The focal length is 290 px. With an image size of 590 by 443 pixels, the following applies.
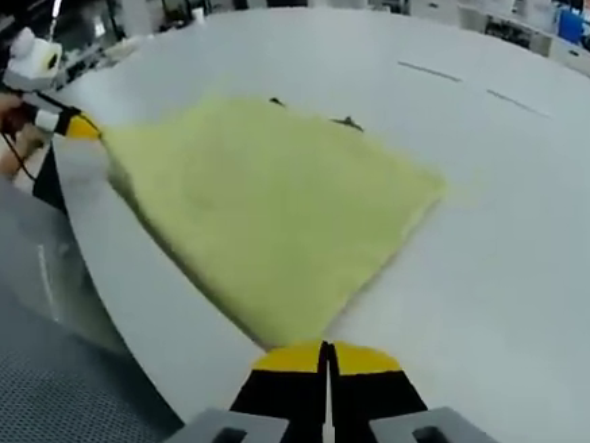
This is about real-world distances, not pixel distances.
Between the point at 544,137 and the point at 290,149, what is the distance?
1.140 feet

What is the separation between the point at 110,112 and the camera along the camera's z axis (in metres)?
0.508

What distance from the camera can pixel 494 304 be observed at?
0.155 meters

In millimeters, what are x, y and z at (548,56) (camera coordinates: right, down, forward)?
(1786, -1223, 1178)

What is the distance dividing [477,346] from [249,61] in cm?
61.9

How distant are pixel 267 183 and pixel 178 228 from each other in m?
0.092

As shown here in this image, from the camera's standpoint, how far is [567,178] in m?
0.215

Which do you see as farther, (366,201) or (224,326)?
(366,201)

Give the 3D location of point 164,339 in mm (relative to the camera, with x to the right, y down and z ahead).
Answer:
(-95, 83, 177)

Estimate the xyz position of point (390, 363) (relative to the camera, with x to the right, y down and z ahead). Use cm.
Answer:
(3.1, 4.9, 8.5)

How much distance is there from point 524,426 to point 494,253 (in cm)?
13.4

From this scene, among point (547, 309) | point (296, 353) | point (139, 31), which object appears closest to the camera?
point (296, 353)

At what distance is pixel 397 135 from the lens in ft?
0.964

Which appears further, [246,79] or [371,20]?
[371,20]

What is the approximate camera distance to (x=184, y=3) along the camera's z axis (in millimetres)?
4598

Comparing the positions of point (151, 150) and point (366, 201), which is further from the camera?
point (151, 150)

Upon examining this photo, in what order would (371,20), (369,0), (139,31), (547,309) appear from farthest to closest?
1. (139,31)
2. (369,0)
3. (371,20)
4. (547,309)

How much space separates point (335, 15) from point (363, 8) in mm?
2463

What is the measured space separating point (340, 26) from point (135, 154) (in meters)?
0.706

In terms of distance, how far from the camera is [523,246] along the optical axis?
178 mm

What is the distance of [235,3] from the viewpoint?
2.803m

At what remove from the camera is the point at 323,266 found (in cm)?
19.2

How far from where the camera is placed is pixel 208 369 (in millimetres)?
161
